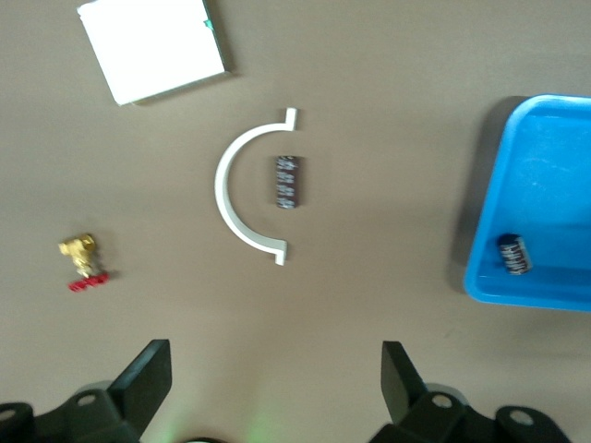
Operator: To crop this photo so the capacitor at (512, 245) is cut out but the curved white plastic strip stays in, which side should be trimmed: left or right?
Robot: right
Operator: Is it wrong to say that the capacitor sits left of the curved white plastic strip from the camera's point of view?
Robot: yes
